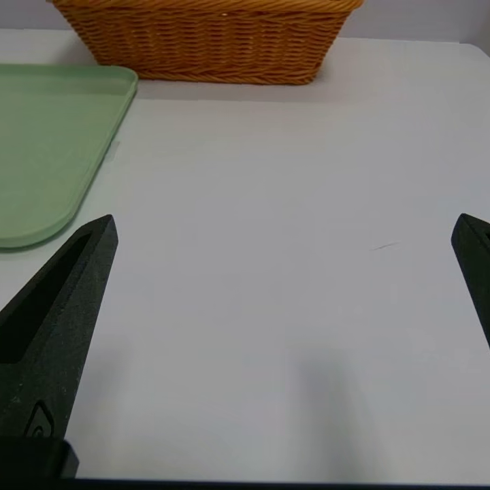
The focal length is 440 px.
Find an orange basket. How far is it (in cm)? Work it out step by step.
Location: (233, 41)
Opposite edges: (84, 42), (333, 42)
Apparent span = 333 − 84 = 249 px
Physical span ≈ 24.1 cm
Depth = focal length × physical span ÷ apparent span = 440 × 24.1 ÷ 249 = 42.6 cm
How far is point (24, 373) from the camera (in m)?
0.069
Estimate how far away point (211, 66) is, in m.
0.441
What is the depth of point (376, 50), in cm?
53.9
